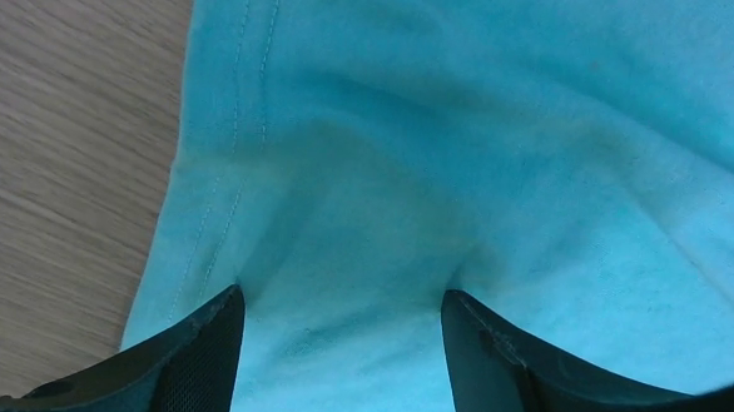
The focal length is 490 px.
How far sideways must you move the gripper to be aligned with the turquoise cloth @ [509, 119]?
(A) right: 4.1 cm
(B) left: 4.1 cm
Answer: A
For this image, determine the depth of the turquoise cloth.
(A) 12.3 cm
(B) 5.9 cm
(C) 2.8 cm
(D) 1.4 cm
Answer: A
